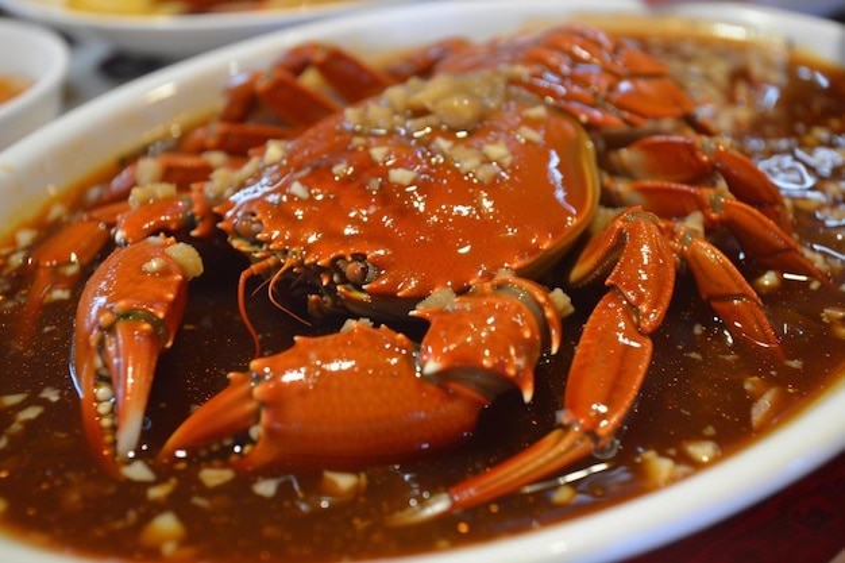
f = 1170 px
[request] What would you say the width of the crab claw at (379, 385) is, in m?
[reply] 0.039 metres
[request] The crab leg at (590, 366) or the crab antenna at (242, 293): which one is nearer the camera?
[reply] the crab leg
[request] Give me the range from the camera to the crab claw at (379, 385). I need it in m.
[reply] 0.322 metres
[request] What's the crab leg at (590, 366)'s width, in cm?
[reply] 2.1 centimetres
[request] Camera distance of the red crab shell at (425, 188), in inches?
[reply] 14.8 inches
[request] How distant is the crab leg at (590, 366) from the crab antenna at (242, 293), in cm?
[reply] 12.1 centimetres
